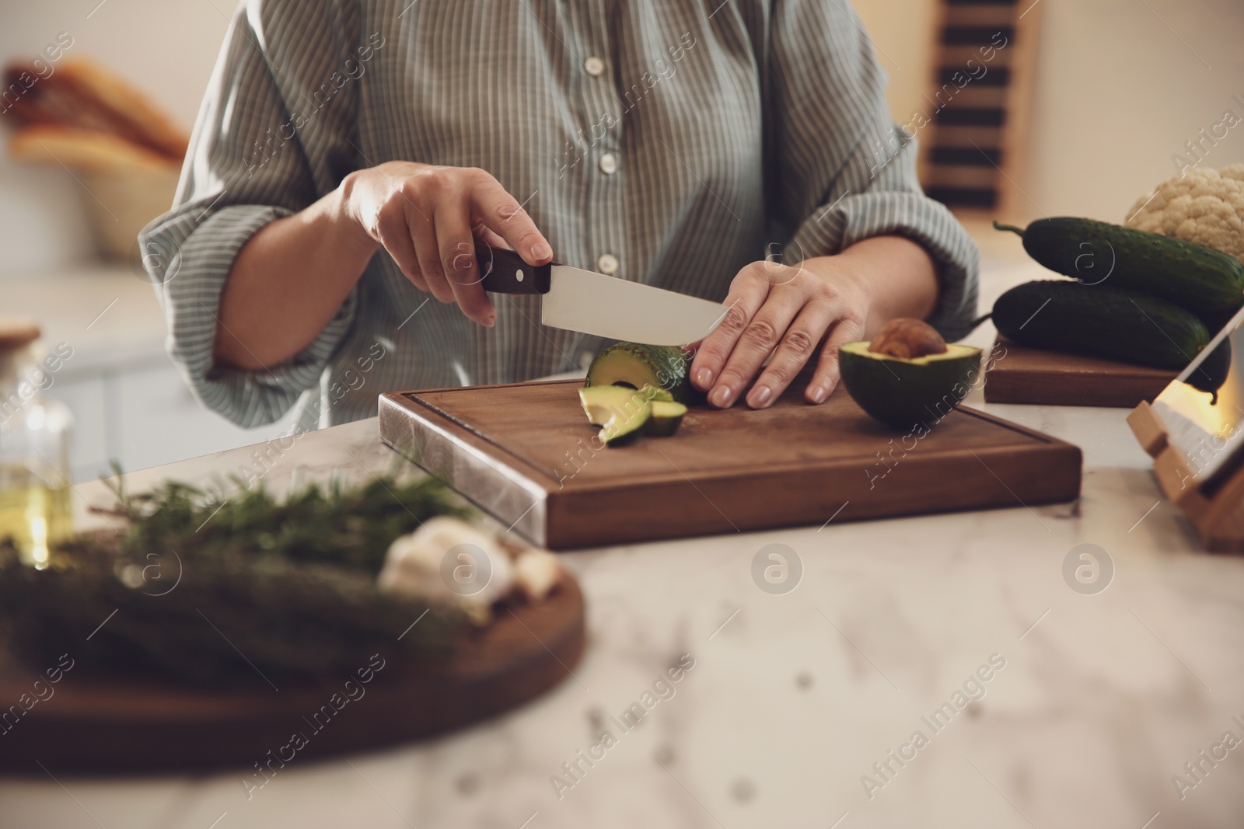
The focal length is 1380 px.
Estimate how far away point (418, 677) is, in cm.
64.4
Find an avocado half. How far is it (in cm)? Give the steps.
Pixel: (908, 383)
Opposite edges: (843, 381), (973, 383)
Size in the image = sqrt((973 - 843)**2 + (383 - 381)**2) = 130 px
Real size ~ 8.5 cm
Depth = focal length * real size / size in the image = 1380 * 8.5 / 130 = 90.2 cm
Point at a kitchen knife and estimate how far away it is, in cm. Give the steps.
Pixel: (600, 300)
Opposite edges: (480, 269), (712, 329)
Size in the image = sqrt((712 - 480)**2 + (329 - 269)**2) = 240 px
Real size ~ 17.3 cm
Depth = focal length * real size / size in the image = 1380 * 17.3 / 240 = 99.5 cm
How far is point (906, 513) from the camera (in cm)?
87.1
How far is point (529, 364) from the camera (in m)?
1.284
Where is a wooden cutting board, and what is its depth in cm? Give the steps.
Pixel: (713, 465)
Opposite edges: (385, 440), (1076, 475)
Size in the image = sqrt((1076 - 385)**2 + (475 - 440)**2) = 692 px
Real size ~ 43.6 cm
Depth = focal length * real size / size in the image = 1380 * 43.6 / 692 = 86.9 cm
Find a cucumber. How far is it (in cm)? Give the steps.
Pixel: (1100, 322)
Opposite edges: (995, 304), (1210, 339)
Size in the image = sqrt((1210 - 995)**2 + (339 - 304)**2) = 218 px
Real size ~ 17.8 cm
Depth = focal length * real size / size in the image = 1380 * 17.8 / 218 = 112.7 cm
